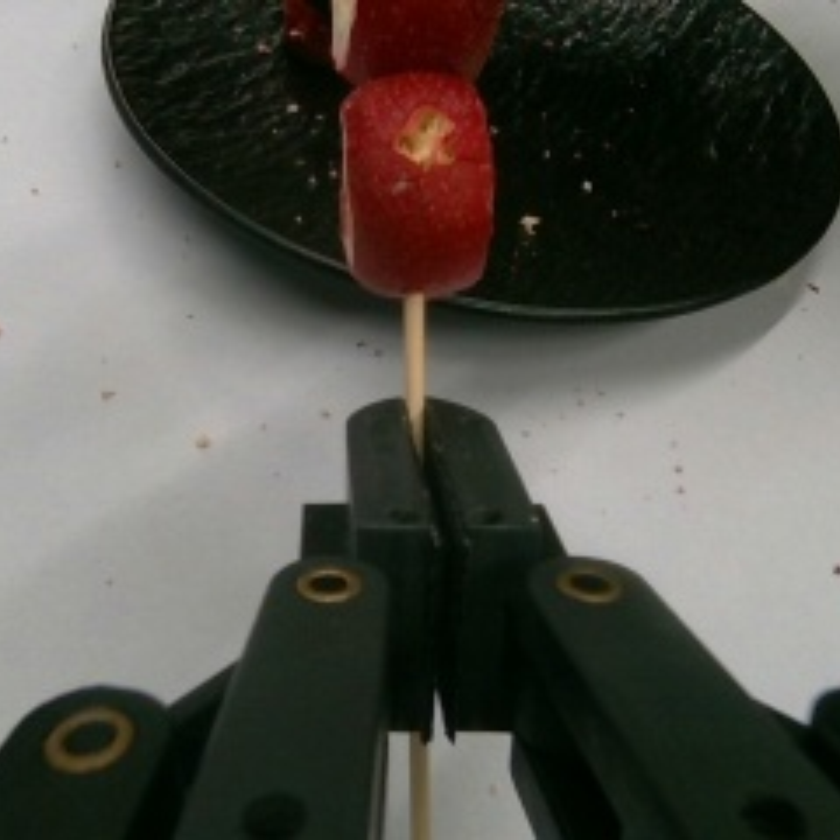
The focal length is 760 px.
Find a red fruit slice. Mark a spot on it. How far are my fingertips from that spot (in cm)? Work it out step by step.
Where the fingertips would meet: at (401, 470), depth ~ 11.4 cm
Red fruit slice: at (414, 131), depth ~ 8.9 cm
Ahead = object depth - fingertip depth = 8.9 - 11.4 = -2.5 cm
Right of the fingertips ~ 0.0 cm
Down from the fingertips ~ -4.2 cm
Total distance = sqrt(ahead**2 + right**2 + down**2) = sqrt((-2.5)**2 + 0.0**2 + (-4.2)**2) = 4.9 cm
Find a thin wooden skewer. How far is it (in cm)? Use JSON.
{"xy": [414, 411], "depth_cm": 10.2}
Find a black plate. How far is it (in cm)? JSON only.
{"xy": [663, 117], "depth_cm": 22.7}
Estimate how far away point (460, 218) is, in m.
0.091
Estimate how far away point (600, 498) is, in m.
0.161
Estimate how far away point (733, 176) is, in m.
0.208
